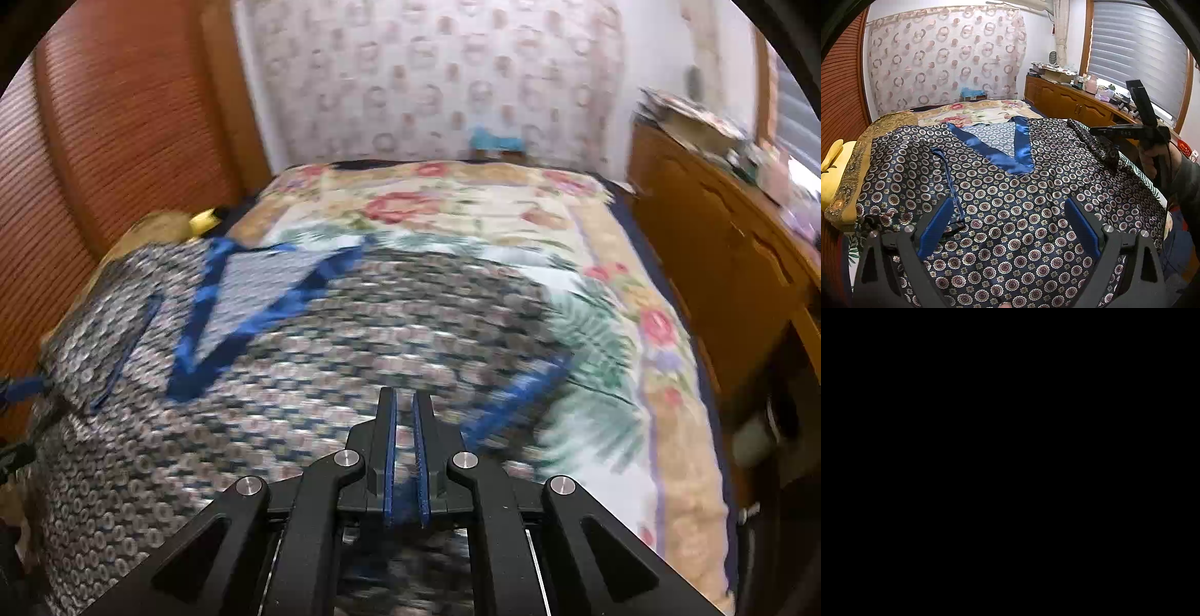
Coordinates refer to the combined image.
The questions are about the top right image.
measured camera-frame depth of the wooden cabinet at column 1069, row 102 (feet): 4.9
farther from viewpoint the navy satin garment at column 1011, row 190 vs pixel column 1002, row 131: pixel column 1002, row 131
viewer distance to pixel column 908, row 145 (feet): 0.7
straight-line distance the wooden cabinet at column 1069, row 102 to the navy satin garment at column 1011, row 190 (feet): 5.2
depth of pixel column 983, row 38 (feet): 4.9
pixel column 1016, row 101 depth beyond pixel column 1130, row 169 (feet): 4.1
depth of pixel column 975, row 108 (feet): 4.1
